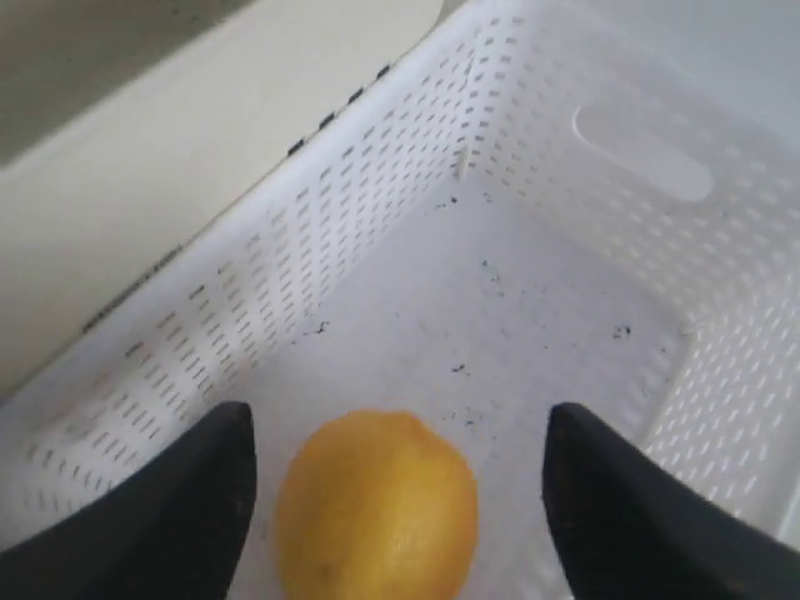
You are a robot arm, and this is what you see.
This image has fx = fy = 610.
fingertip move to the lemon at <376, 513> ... left: 0.6 cm, down: 4.1 cm and forward: 2.9 cm
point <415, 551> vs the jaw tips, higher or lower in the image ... lower
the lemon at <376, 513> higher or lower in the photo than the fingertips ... lower
